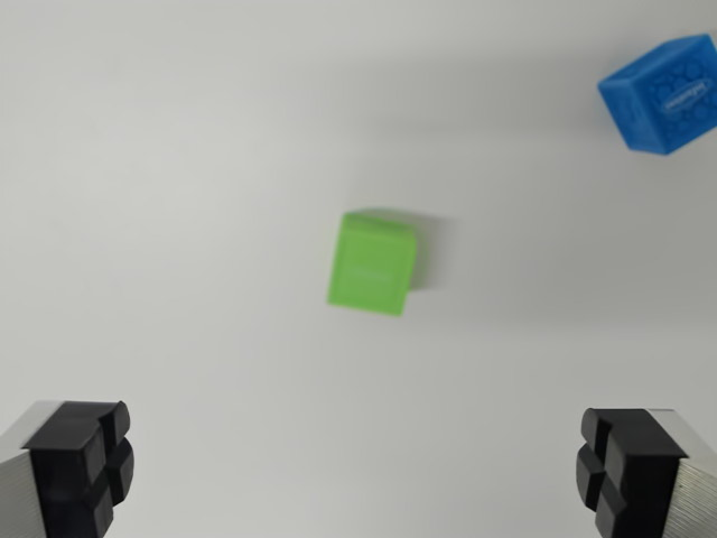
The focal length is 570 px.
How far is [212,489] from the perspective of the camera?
49.4 centimetres

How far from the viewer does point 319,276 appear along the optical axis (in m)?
0.439

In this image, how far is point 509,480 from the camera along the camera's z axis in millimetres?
487

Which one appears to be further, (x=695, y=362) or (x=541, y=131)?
(x=695, y=362)

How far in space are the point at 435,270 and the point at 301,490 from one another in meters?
0.226

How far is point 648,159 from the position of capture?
0.411 m

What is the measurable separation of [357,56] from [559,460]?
36.1cm

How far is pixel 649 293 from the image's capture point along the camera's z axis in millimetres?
438

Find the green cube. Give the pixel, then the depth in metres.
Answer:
[374,263], 0.381 metres

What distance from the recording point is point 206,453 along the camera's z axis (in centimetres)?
48.4

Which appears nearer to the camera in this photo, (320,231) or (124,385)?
(320,231)

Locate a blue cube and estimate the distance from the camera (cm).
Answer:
(663, 92), 34.8 cm

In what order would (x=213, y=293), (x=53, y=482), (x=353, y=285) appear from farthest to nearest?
(x=213, y=293)
(x=353, y=285)
(x=53, y=482)

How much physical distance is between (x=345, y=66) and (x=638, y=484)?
0.355m

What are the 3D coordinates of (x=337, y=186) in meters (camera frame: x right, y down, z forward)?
(-0.022, -0.062, 0.420)

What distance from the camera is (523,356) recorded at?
17.93 inches

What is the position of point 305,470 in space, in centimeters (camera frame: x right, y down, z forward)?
(-5.3, 17.1, 48.7)

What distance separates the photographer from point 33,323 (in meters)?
0.452

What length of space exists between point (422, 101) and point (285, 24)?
0.108 meters
